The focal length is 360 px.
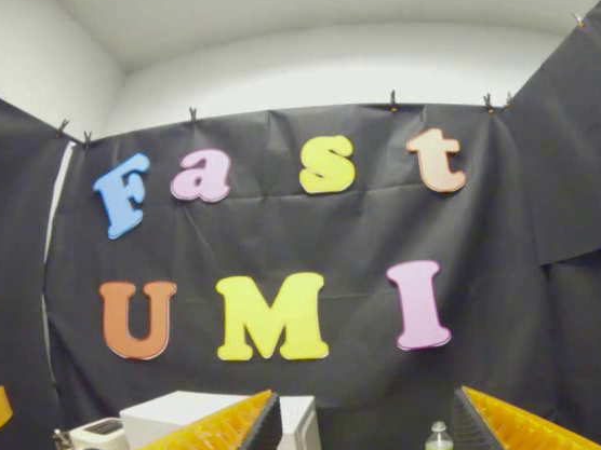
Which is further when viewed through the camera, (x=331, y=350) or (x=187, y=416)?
(x=331, y=350)

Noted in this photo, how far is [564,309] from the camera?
2.392 feet

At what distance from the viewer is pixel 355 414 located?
0.828 m

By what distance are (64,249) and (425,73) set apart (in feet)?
6.338

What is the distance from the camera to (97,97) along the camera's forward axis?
1914mm

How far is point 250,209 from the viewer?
3.732 ft

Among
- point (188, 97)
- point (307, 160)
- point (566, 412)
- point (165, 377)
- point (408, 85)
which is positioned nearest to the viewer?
point (566, 412)

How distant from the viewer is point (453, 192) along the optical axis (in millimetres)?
1032

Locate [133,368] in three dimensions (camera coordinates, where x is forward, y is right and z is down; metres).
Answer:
(0.942, -0.566, 0.503)

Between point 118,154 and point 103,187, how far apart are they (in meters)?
0.161

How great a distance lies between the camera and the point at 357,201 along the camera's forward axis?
1091mm

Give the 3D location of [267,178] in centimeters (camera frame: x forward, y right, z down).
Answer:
(117.6, -11.5, -18.1)

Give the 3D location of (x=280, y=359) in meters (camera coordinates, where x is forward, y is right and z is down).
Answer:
(0.934, -0.068, 0.440)

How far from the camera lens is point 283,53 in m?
1.885

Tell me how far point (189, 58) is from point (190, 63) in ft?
0.239

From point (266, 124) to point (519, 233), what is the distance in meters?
0.991

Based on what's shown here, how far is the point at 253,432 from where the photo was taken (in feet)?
0.351

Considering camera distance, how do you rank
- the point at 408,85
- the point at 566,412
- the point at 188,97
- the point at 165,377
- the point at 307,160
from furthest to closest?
the point at 188,97 > the point at 408,85 > the point at 307,160 > the point at 165,377 > the point at 566,412

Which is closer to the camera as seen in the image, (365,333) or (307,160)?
(365,333)

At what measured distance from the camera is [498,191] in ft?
3.269

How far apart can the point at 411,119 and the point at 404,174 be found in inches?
11.41

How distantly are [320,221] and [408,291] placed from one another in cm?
36.4

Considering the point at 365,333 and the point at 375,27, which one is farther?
the point at 375,27
